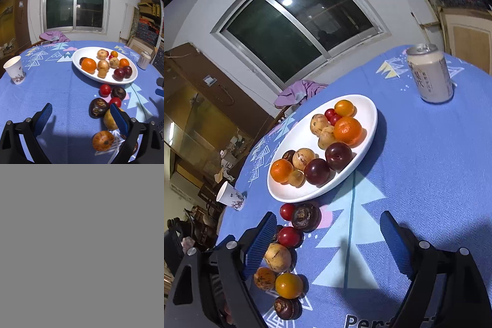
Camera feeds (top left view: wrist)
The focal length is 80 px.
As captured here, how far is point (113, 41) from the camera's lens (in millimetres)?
1297

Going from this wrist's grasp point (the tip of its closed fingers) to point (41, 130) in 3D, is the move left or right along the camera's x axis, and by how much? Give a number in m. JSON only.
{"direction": "left", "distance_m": 0.046}

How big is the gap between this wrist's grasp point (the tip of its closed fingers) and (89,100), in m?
0.06

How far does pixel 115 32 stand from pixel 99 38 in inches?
14.25

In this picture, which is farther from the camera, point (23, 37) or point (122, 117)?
point (23, 37)

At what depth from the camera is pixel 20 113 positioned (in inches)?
5.50

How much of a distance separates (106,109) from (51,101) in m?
0.13

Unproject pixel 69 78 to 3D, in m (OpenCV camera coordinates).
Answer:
(-0.041, -0.013, 0.241)

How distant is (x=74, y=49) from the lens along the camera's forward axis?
0.40m

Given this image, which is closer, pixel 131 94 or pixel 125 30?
pixel 131 94

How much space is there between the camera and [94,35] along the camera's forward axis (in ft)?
3.97

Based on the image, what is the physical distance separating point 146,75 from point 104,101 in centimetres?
31.1

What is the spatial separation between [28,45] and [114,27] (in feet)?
5.08

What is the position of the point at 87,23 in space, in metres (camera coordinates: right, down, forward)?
(0.105, -1.083, 1.125)

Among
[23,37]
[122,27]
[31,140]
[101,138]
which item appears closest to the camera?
[31,140]

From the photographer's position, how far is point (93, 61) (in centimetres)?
22.8

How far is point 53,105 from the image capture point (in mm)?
170

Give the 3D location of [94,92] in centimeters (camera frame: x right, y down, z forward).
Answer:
(3.3, 2.7, 20.6)

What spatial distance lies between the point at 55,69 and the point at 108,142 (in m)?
0.27

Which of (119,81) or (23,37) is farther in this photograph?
(23,37)

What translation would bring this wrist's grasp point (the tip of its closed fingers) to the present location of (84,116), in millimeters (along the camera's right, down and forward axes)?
(7, 38, 27)

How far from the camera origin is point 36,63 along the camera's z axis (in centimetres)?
30.9

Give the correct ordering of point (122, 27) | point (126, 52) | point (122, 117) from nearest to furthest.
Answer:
point (122, 117)
point (126, 52)
point (122, 27)

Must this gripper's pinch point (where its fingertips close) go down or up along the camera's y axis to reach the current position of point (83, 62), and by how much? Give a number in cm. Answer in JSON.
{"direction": "up", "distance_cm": 9.5}

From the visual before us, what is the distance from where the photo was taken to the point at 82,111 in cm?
16.5

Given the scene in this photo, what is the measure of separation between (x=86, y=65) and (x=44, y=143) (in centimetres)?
22.4

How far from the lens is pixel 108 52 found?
33.3 centimetres
